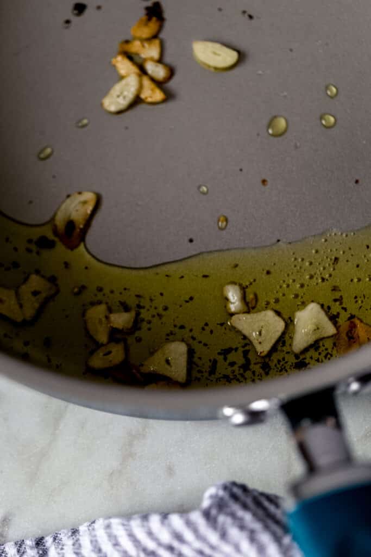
- How wide is the sliced garlic clove seen at (260,328), for grasping purposes?
- 0.5 inches
- What depth does the camera see the sliced garlic clove seen at (260,328) at?
- 13.5 inches
